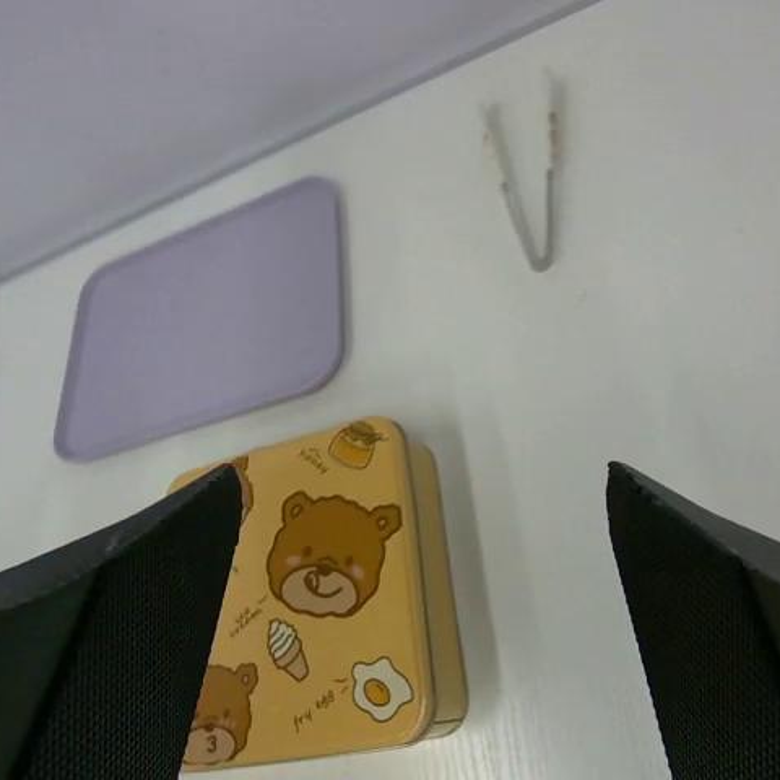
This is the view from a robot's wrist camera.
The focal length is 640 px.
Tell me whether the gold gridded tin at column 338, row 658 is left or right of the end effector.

Left

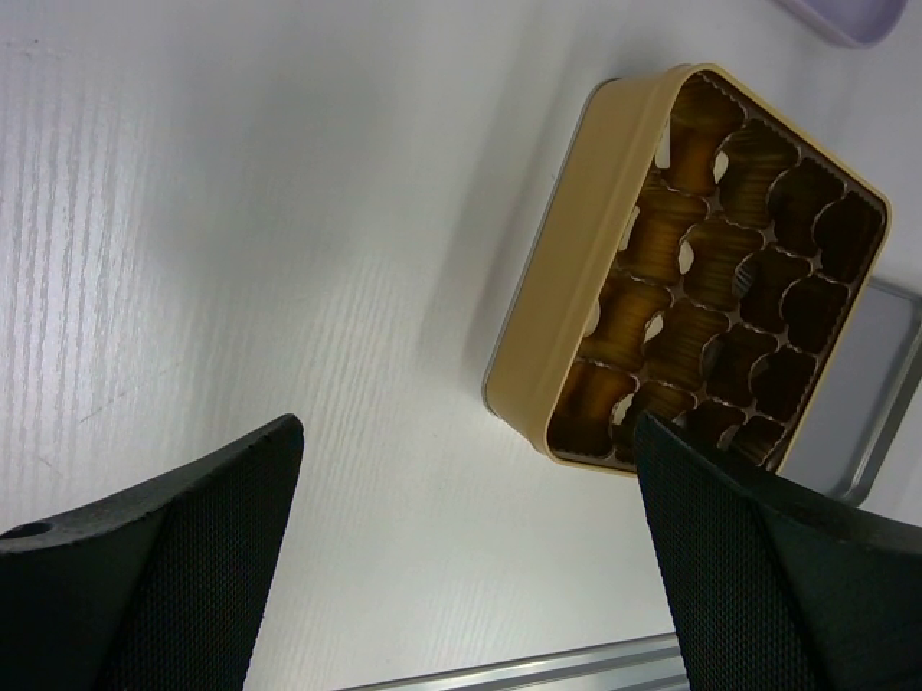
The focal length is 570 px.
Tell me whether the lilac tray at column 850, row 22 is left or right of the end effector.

Right

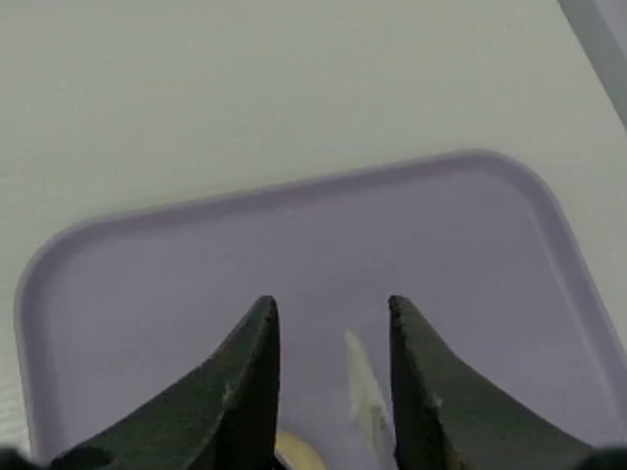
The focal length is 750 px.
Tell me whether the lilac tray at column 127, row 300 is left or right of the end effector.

Left

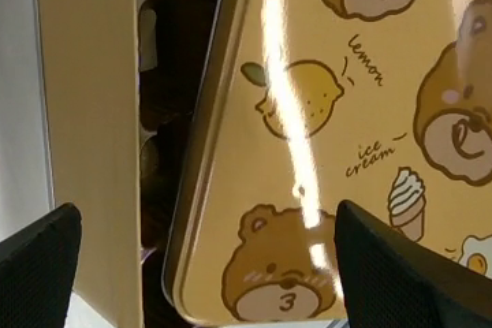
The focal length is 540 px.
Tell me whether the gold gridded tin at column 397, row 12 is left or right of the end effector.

Right

